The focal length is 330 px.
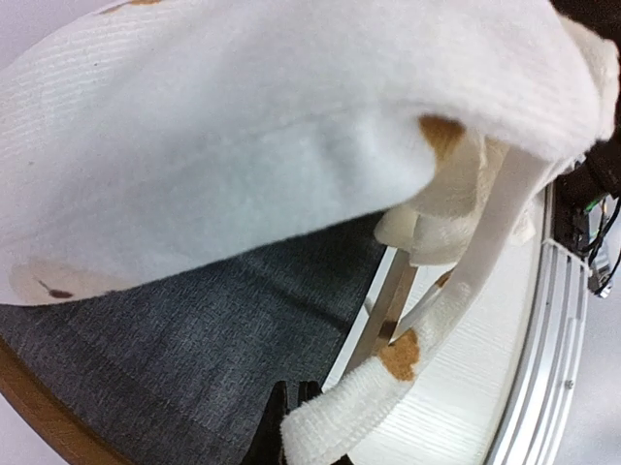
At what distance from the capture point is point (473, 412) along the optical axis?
0.261 m

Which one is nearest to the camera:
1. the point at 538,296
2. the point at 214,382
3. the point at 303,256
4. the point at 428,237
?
the point at 428,237

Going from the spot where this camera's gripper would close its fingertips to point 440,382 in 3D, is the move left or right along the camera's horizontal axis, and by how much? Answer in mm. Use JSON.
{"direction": "right", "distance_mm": 133}

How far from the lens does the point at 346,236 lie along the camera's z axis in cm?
25.8

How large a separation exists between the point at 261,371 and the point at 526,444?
0.295 meters

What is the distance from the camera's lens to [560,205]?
0.376 meters

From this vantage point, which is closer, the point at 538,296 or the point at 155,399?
the point at 155,399

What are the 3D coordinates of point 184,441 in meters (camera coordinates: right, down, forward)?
(-0.074, 0.136, 0.170)

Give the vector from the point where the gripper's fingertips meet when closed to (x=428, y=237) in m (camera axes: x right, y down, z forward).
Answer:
(0.068, -0.047, 0.074)

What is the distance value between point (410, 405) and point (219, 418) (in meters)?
0.176

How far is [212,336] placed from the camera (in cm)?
21.1

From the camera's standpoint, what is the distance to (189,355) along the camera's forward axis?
0.203 m

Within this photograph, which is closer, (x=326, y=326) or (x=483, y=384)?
(x=326, y=326)

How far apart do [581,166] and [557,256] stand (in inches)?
5.53

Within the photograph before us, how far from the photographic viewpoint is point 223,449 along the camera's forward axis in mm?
172

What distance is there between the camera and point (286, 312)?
22.7 cm

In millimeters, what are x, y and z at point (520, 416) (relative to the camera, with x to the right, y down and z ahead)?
(228, 197, 252)

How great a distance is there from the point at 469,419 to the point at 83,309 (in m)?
0.354

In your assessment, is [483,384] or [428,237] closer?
[428,237]

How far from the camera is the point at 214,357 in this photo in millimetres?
205

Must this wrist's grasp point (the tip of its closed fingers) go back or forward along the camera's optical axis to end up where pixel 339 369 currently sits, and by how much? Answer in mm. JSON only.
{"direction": "forward", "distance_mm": 116}

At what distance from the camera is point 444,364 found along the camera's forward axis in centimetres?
28.2

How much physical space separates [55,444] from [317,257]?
0.739ft

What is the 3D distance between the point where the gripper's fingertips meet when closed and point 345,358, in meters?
0.129

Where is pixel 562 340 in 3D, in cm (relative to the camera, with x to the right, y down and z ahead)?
(31.0, 13.5, 29.1)

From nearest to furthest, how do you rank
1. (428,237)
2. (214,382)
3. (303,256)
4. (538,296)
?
(428,237) → (214,382) → (303,256) → (538,296)

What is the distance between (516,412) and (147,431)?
1.110 ft
